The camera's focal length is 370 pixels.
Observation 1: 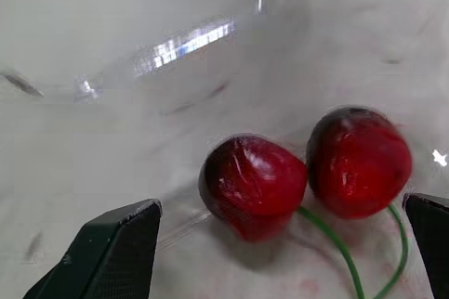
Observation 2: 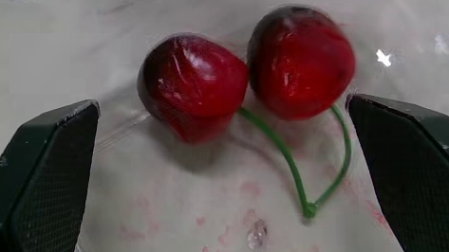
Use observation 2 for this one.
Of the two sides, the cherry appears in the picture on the right.
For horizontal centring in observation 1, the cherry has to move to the left.
